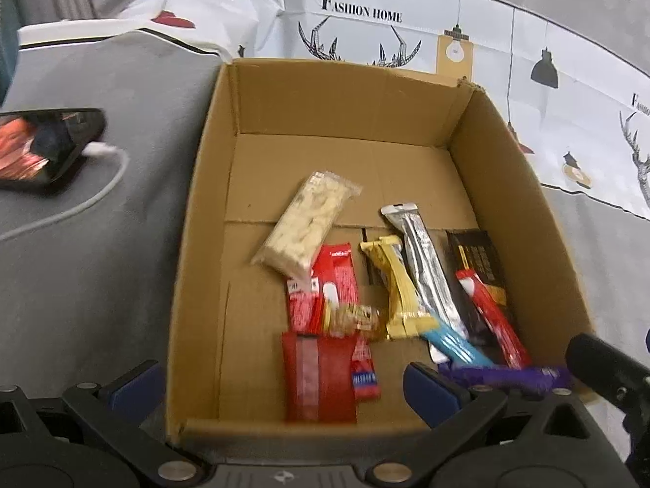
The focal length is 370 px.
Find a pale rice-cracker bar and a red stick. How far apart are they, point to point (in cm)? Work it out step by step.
Pale rice-cracker bar: pixel (306, 225), depth ≈ 30.2 cm
Red stick: pixel (493, 318), depth ≈ 27.2 cm
Gap in the image plane ≈ 17.7 cm
Depth gap = 30.2 − 27.2 = 3.0 cm
Straight-line distance = √(gap in the image plane² + depth gap²) = √(17.7² + 3.0²) = 18.0 cm
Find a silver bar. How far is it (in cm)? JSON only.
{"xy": [427, 262], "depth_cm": 31.2}
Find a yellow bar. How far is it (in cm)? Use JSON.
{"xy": [400, 291], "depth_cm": 26.3}
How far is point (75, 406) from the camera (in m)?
0.08
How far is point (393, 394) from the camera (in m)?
0.26
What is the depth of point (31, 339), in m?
0.17
